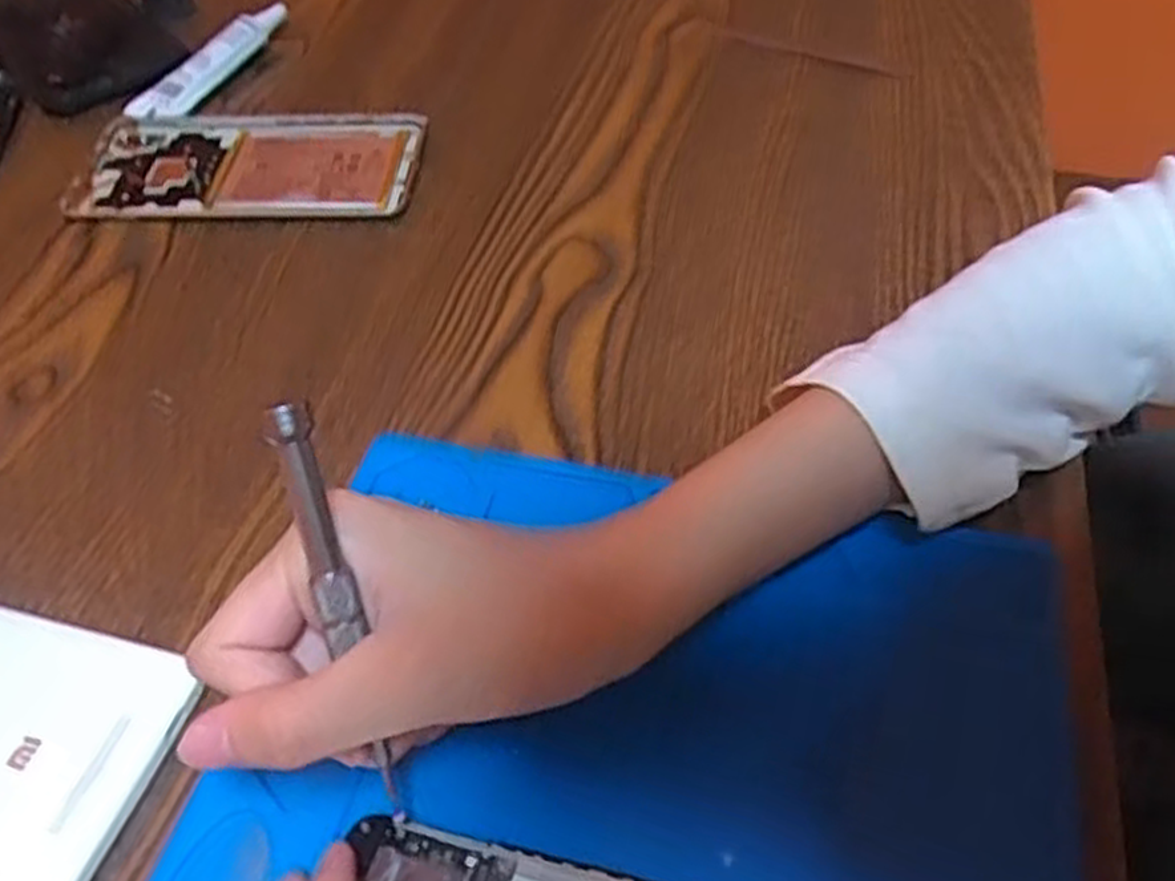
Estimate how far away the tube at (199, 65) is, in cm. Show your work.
Edge pixels: (137, 120), (285, 3)
True size across the view ~ 9.7 cm
Size in the image = sqrt((285 - 137)**2 + (120 - 3)**2) = 189 px
Focal length ~ 980 px
Depth = focal length * true size / size in the image = 980 * 9.7 / 189 = 50.3 cm
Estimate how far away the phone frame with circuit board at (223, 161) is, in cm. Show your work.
Edge pixels: (88, 166), (419, 166)
True size across the view ~ 15.3 cm
Size in the image = 419 - 88 = 331 px
Depth = focal length * true size / size in the image = 980 * 15.3 / 331 = 45.3 cm
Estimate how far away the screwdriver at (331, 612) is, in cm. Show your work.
Edge pixels: (281, 402), (397, 818)
True size across the view ~ 10.3 cm
Size in the image = sqrt((397 - 281)**2 + (818 - 402)**2) = 432 px
Depth = focal length * true size / size in the image = 980 * 10.3 / 432 = 23.4 cm
